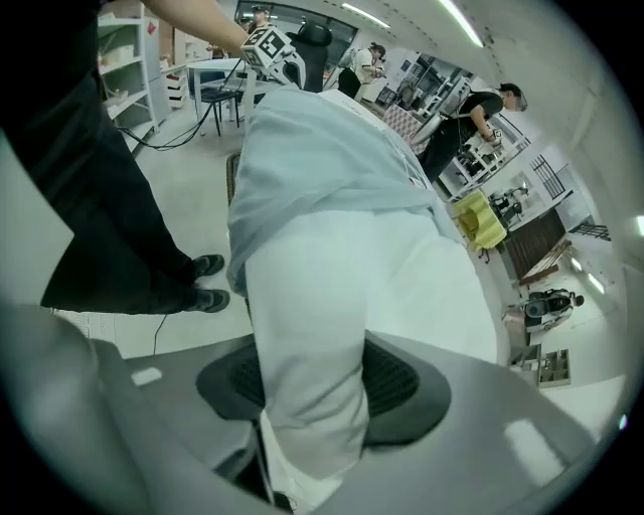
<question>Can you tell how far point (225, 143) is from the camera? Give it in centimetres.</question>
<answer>119.2 cm</answer>
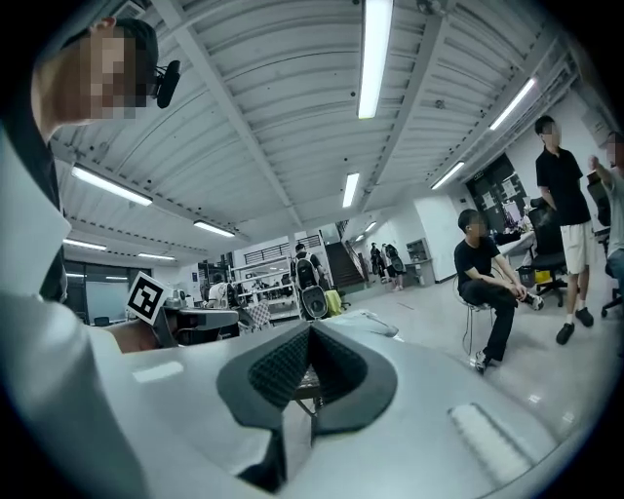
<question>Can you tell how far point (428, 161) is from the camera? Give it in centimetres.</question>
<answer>254.1 cm</answer>
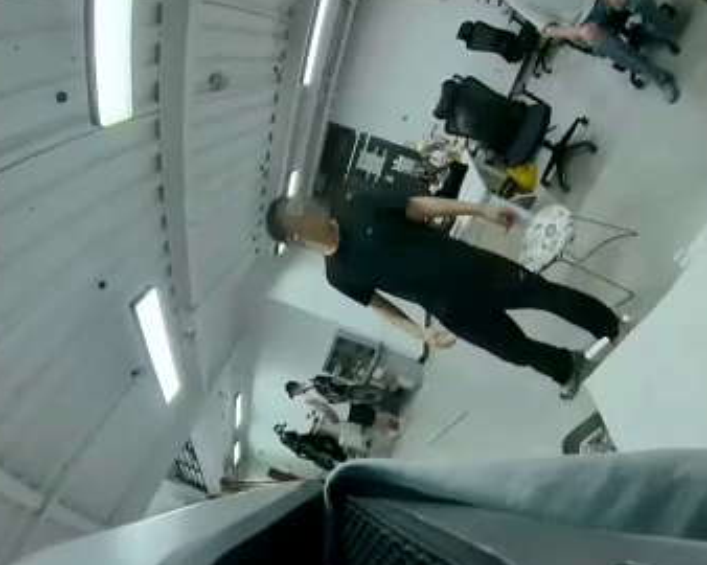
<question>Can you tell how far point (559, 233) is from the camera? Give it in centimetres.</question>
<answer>148.8 cm</answer>
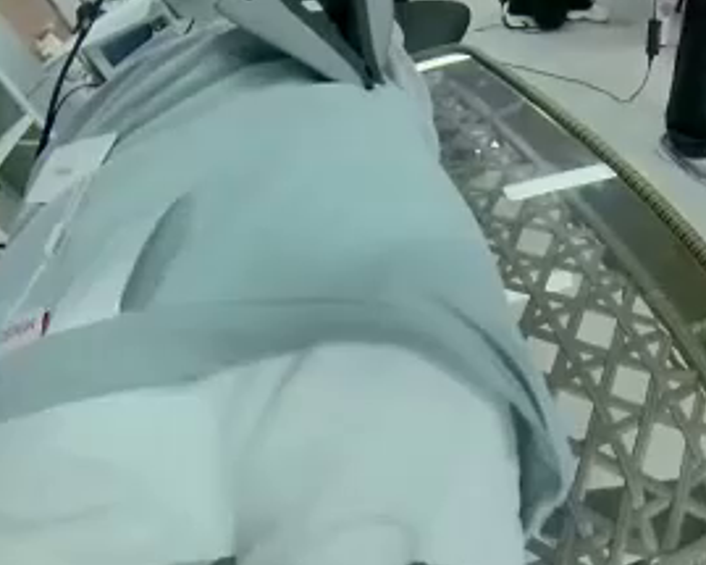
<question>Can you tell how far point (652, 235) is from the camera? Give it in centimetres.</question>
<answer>26.2 cm</answer>
